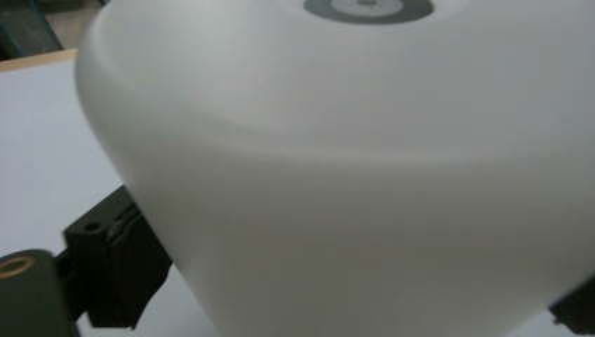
Is the spot at pixel (x=11, y=164) farther from the camera than the spot at pixel (x=68, y=94), or is it the other way around?
It's the spot at pixel (x=68, y=94).
Figure out whether the spot at pixel (x=28, y=91) or the spot at pixel (x=17, y=65) is nearer the camera.
Pretty sure it's the spot at pixel (x=28, y=91).
Farther one, the spot at pixel (x=63, y=91) or the spot at pixel (x=63, y=28)?
The spot at pixel (x=63, y=28) is farther.
Depth estimate for the spot at pixel (x=76, y=97), please.
259 millimetres or so.
